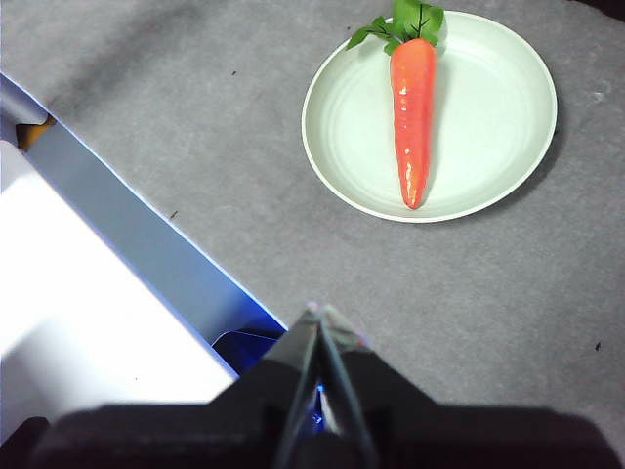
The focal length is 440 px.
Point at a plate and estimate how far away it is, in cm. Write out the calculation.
Position in the image: (495, 105)
Edges: (309, 157), (553, 84)
Size in pixels = sqrt((553 - 309)^2 + (157 - 84)^2) = 255 px
True size: about 19.7 cm
Distance = focal length * true size / size in pixels = 440 * 19.7 / 255 = 34.0 cm
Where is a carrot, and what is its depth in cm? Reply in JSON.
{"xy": [408, 34], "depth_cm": 37.9}
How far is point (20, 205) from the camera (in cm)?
47.3
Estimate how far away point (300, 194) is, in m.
0.383
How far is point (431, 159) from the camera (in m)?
0.366
